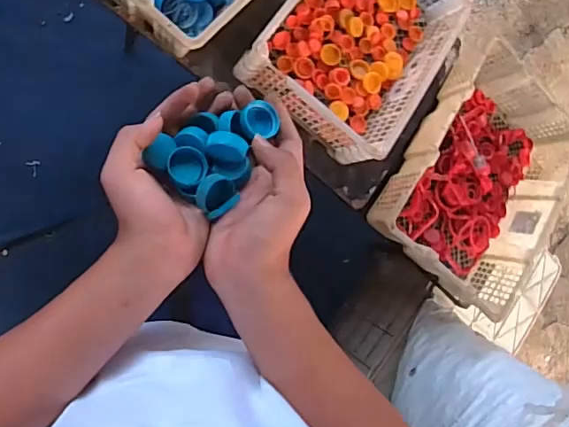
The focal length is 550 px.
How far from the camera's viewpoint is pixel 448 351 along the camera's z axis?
1133 mm

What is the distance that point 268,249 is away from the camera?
1.280 feet

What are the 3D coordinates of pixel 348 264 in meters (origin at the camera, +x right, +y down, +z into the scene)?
(0.186, 0.146, 1.562)

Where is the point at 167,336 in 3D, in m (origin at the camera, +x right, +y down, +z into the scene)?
(-0.099, 0.107, 0.458)

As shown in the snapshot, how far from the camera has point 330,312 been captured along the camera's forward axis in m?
1.641

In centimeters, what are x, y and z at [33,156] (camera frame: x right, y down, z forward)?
(-63.5, -14.5, 127.3)

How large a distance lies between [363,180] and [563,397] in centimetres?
55.5

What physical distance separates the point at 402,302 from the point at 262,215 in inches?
41.02

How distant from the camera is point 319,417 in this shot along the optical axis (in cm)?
38.9

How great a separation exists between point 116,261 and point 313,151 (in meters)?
0.680

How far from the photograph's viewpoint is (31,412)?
1.150 feet

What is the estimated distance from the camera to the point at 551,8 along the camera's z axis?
1.858 metres

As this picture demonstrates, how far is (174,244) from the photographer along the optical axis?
395 mm

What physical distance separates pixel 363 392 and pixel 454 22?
0.794 meters

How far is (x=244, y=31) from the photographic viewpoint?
962 millimetres

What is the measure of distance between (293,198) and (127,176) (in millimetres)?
122

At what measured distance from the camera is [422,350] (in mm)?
1175
